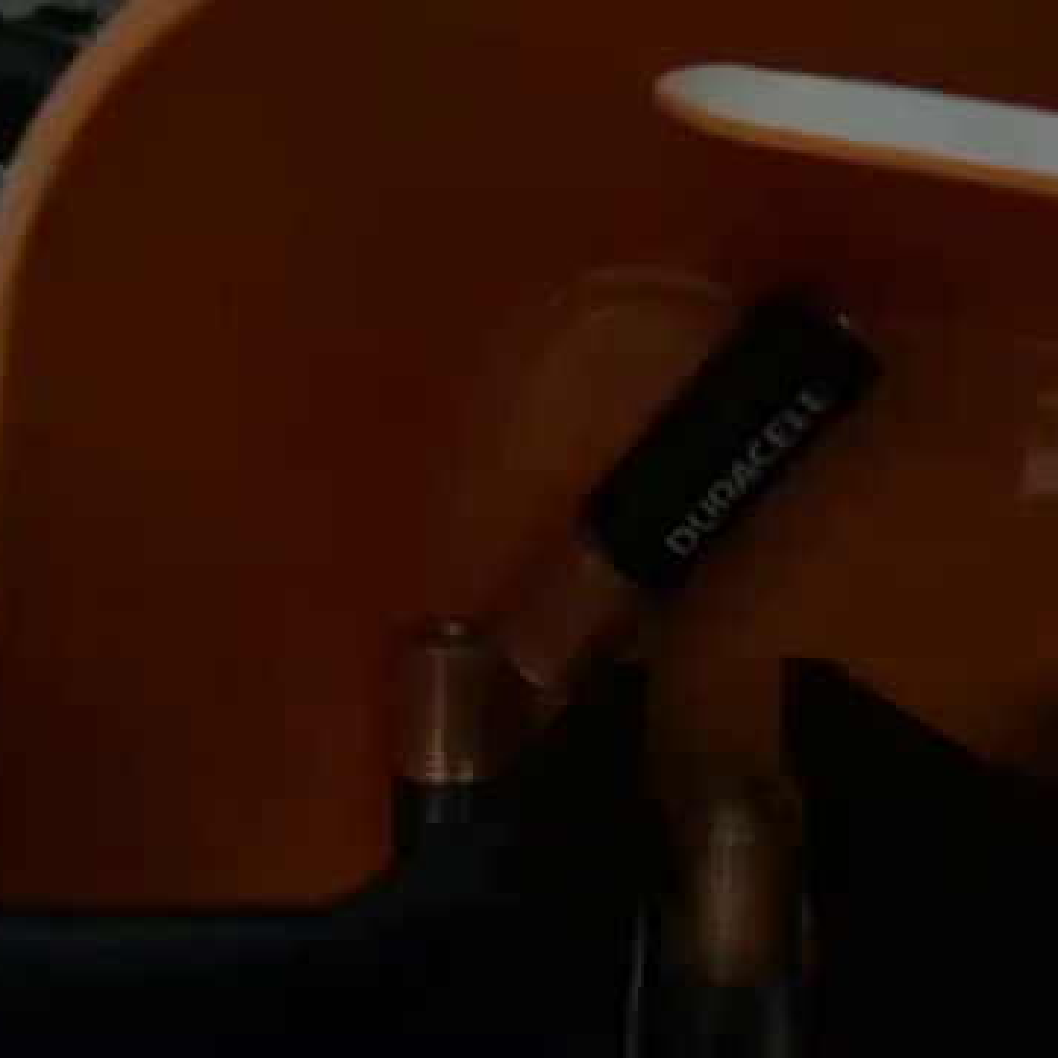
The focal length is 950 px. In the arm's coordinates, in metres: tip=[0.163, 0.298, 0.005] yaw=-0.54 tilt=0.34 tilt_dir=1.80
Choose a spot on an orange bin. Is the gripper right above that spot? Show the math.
Orange bin: at (263, 442)
Where the gripper would land: (709, 701)
Error right in the image ≈ -0.040 m
Error up in the image ≈ 0.031 m
Image right, in the arm's axes = (cos(yaw), sin(yaw)) = (cos(-0.54), sin(-0.54)) = (0.858, -0.514)
Image up, in the arm's axes = (-sin(yaw), cos(yaw)) = (0.514, 0.858)
Move = error right × image right + error up × image up = -0.040 × (0.858, -0.514) + 0.031 × (0.514, 0.858) = (-0.018, 0.047) m
Goal = tip + move = (0.163, 0.298) + (-0.018, 0.047) = (0.145, 0.345) m
Distance to move = √((-0.018)² + 0.047²) = 0.050 m
Lined up (within 0.02 m)? 0.050 ≥ 0.02, so no
